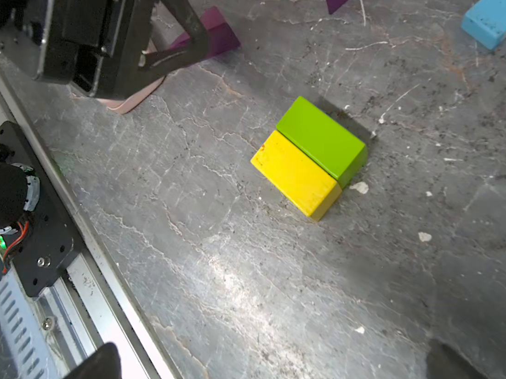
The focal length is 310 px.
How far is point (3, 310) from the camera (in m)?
0.304
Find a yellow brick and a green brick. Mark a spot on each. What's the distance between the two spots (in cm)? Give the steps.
Yellow brick: pixel (287, 167), depth: about 21.5 cm
Green brick: pixel (337, 150), depth: about 20.6 cm
Offset in the image plane: about 3.4 cm
Depth offset = 21.5 - 20.6 = 0.9 cm
Distance = sqrt(offset in the image plane^2 + depth offset^2) = sqrt(3.4^2 + 0.9^2) = 3.5 cm
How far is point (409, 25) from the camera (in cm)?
24.1
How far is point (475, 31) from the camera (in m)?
0.217
